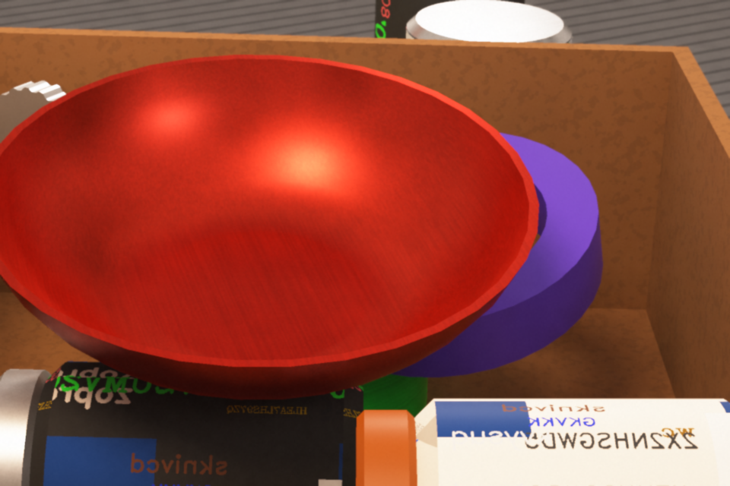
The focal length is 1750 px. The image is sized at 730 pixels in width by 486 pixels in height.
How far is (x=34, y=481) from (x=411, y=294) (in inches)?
5.28

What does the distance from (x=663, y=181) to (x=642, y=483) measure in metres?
0.322

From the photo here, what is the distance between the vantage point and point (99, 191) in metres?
0.587

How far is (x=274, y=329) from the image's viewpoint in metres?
0.551

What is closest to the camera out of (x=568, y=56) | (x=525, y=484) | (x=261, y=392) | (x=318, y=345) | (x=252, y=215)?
(x=525, y=484)

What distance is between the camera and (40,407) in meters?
0.529

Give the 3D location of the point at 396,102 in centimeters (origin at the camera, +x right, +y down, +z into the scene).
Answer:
(1.1, -4.9, 60.4)

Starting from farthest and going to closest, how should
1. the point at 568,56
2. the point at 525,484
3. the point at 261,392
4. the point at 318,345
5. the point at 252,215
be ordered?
the point at 568,56 > the point at 252,215 > the point at 318,345 > the point at 261,392 > the point at 525,484

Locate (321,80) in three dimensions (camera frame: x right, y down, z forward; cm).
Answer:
(-1.5, -5.7, 61.2)

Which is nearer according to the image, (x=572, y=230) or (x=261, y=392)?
(x=261, y=392)

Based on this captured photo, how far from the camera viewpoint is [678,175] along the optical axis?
69.5cm

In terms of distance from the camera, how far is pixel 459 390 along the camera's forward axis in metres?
0.689

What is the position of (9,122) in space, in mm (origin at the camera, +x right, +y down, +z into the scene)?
(-134, -45, 660)

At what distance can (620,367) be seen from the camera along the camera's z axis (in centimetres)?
71.2

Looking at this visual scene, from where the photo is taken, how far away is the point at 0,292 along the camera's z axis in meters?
0.758

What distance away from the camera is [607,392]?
69.1cm

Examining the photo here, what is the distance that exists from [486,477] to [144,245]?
0.199 metres

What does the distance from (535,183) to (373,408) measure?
100 mm

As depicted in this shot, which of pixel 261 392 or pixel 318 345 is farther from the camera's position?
pixel 318 345

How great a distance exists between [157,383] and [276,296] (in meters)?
0.078

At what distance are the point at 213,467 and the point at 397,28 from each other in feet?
1.251

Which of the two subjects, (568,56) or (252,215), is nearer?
(252,215)

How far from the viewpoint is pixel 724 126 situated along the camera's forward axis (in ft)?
2.078
